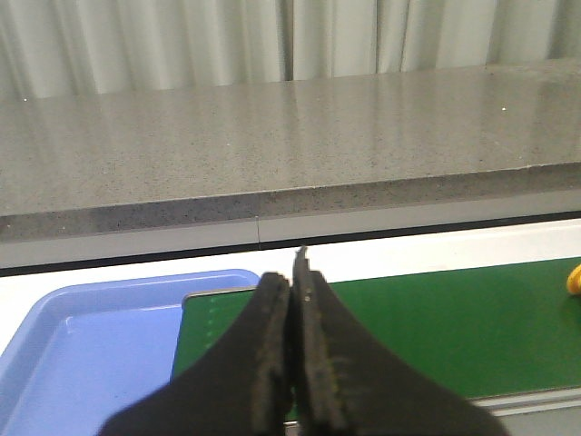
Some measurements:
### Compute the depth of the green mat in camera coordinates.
38.5 cm

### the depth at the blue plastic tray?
47.6 cm

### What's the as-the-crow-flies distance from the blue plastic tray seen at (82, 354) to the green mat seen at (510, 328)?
42.4 cm

